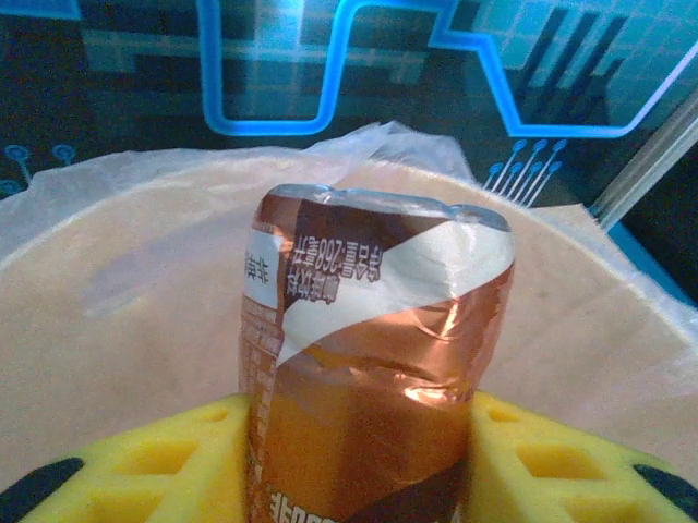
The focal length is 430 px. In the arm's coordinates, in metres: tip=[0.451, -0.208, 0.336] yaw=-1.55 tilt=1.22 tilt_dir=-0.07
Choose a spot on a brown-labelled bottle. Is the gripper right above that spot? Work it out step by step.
Brown-labelled bottle: at (371, 371)
Spot straight below the gripper: (354, 416)
Gap right in the picture ≈ -0.003 m
Gap up in the picture ≈ -0.003 m
Picture right, in the arm's axes = (cos(yaw), sin(yaw)) = (cos(-1.55), sin(-1.55)) = (0.021, -1.000)
Picture up, in the arm's axes = (-sin(yaw), cos(yaw)) = (1.000, 0.021)
Move = gap right · picture right + gap up · picture up = -0.003 · (0.021, -1.000) + (-0.003) · (1.000, 0.021) = (-0.003, 0.003) m
New position = tip + move = (0.451, -0.208) + (-0.003, 0.003) = (0.448, -0.205) m
Length of the move = √((-0.003)² + 0.003²) = 0.004 m
Lined up (within 0.02 m)? 0.004 < 0.02, so yes
